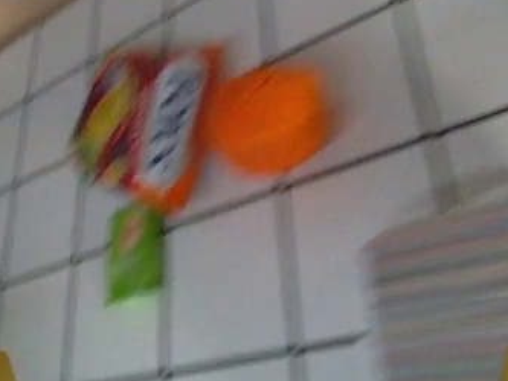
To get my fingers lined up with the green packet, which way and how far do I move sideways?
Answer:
Roughly 3.0 inches to the left for the green packet.
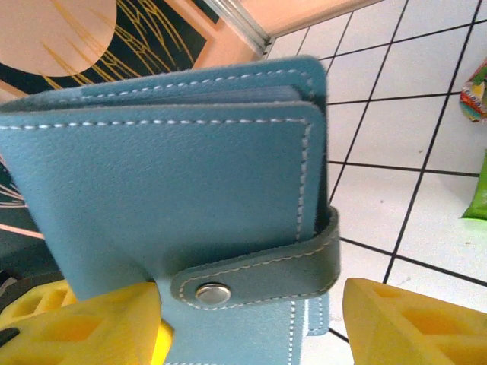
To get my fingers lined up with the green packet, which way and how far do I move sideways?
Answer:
Roughly 8.2 inches to the right for the green packet.
